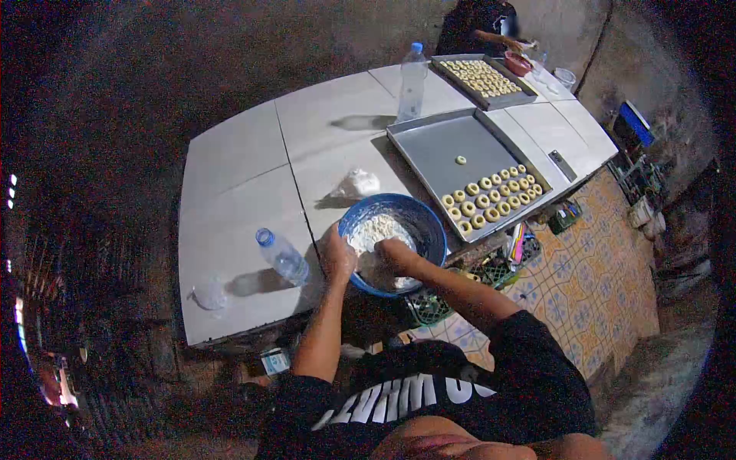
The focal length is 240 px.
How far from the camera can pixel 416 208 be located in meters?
0.641

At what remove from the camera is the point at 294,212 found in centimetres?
67.5

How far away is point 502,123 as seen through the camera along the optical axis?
82.0cm

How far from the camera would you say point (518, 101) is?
3.024 ft

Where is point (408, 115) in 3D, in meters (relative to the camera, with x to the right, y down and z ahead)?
(0.143, -0.417, 0.764)

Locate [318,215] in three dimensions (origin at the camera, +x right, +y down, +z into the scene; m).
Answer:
(-0.145, -0.048, 0.676)

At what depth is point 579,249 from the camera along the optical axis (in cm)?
150.9

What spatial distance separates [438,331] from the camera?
1.291 meters

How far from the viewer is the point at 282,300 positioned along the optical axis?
1.838 feet

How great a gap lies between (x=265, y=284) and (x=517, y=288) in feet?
5.260

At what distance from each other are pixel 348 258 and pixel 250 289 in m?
0.299

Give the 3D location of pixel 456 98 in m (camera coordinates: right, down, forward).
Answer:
(0.392, -0.593, 0.876)

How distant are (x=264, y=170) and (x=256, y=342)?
542 millimetres

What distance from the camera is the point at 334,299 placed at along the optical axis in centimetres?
44.8

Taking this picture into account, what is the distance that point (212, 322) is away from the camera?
52.1 centimetres
